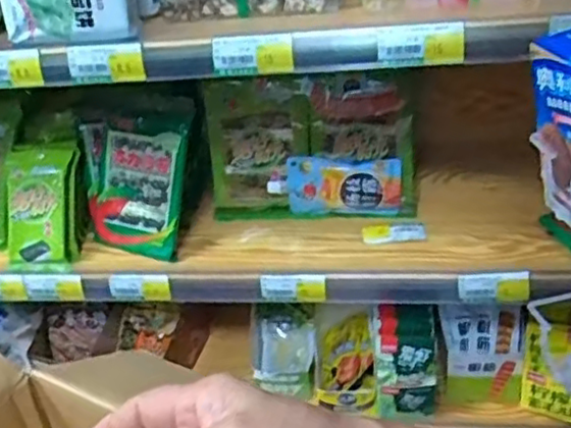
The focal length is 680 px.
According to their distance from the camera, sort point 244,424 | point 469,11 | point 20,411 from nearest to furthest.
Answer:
1. point 244,424
2. point 20,411
3. point 469,11

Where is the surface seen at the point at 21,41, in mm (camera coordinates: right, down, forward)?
(-269, -176, 690)

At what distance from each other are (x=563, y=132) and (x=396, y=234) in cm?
42.6

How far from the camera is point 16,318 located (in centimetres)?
101.1

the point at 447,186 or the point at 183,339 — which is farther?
the point at 183,339

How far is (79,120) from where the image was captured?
0.907m

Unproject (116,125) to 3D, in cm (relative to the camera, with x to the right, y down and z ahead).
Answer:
(-21.9, -11.4, 87.8)

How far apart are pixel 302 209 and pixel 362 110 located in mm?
154

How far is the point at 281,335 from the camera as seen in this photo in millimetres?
1028

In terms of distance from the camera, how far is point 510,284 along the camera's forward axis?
2.545 ft

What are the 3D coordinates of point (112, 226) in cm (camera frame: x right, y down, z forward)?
(-22.9, 1.7, 89.6)

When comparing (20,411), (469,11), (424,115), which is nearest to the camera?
(20,411)

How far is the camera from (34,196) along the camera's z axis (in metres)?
0.880

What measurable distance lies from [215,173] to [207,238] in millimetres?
89

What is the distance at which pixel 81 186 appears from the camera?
92.4 centimetres

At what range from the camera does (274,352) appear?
1012 mm

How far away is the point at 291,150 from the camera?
88.9cm

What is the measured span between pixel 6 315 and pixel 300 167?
19.43 inches

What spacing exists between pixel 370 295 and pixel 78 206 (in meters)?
0.412

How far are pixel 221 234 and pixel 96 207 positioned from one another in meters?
0.174

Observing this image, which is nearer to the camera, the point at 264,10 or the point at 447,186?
the point at 264,10

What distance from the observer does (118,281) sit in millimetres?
849
